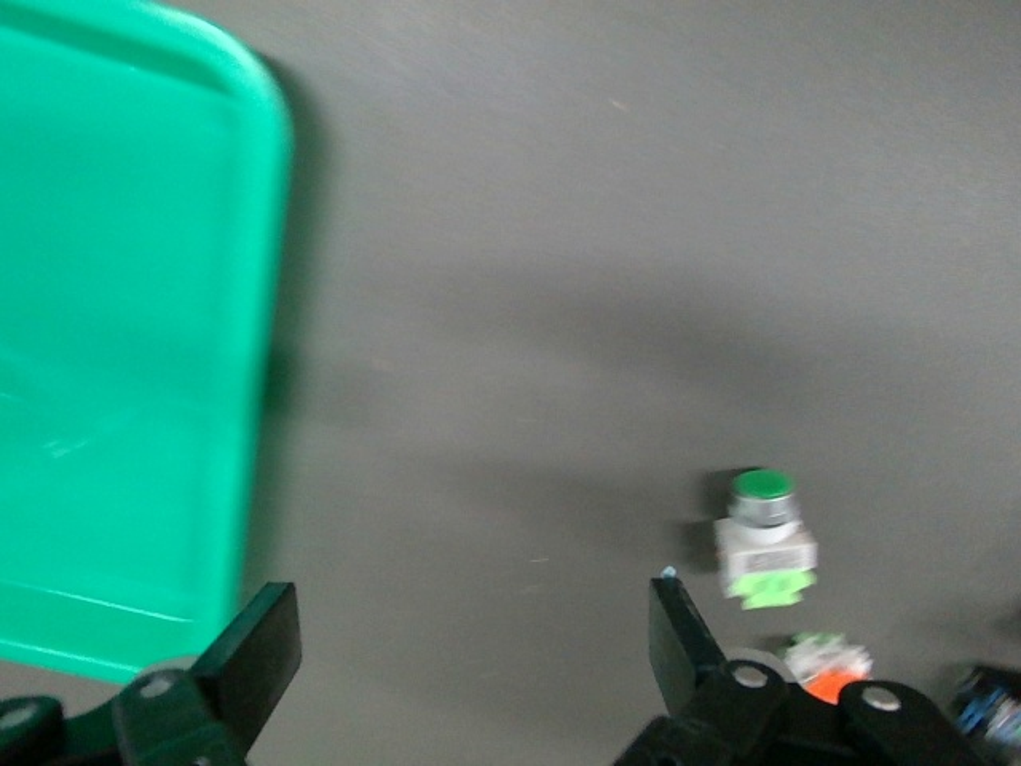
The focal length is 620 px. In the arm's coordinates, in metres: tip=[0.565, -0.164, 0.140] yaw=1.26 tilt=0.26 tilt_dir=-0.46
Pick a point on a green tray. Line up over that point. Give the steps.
Green tray: at (147, 131)
Spot straight below the gripper: (505, 415)
Gap right in the picture ≈ -0.146 m
Gap up in the picture ≈ 0.132 m
Picture right, in the arm's axes = (cos(yaw), sin(yaw)) = (cos(1.26), sin(1.26)) = (0.306, 0.952)
Picture up, in the arm's axes = (-sin(yaw), cos(yaw)) = (-0.952, 0.306)
Move = gap right × picture right + gap up × picture up = -0.146 × (0.306, 0.952) + 0.132 × (-0.952, 0.306) = (-0.170, -0.099) m
Goal = tip + move = (0.565, -0.164) + (-0.170, -0.099) = (0.395, -0.263) m
Length of the move = √((-0.170)² + (-0.099)²) = 0.197 m
Lined up already (within 0.02 m)? 0.197 ≥ 0.02, so no
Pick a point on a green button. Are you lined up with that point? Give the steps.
Green button: at (763, 485)
Spot straight below the gripper: (505, 415)
Gap right in the picture ≈ 0.124 m
Gap up in the picture ≈ -0.032 m
Picture right, in the arm's axes = (cos(yaw), sin(yaw)) = (cos(1.26), sin(1.26)) = (0.306, 0.952)
Picture up, in the arm's axes = (-sin(yaw), cos(yaw)) = (-0.952, 0.306)
Move = gap right × picture right + gap up × picture up = 0.124 × (0.306, 0.952) + (-0.032) × (-0.952, 0.306) = (0.068, 0.108) m
Goal = tip + move = (0.565, -0.164) + (0.068, 0.108) = (0.633, -0.056) m
Length of the move = √(0.068² + 0.108²) = 0.128 m
Lined up (within 0.02 m)? 0.128 ≥ 0.02, so no
